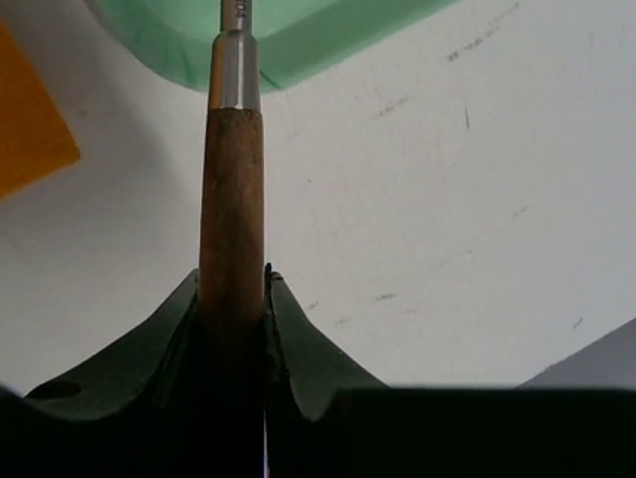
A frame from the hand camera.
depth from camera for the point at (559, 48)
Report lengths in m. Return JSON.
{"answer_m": 0.241}
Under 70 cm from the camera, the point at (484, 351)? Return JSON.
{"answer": true}
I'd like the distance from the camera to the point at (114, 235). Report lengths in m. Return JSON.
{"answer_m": 0.206}
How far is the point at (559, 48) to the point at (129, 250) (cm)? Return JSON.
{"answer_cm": 18.9}
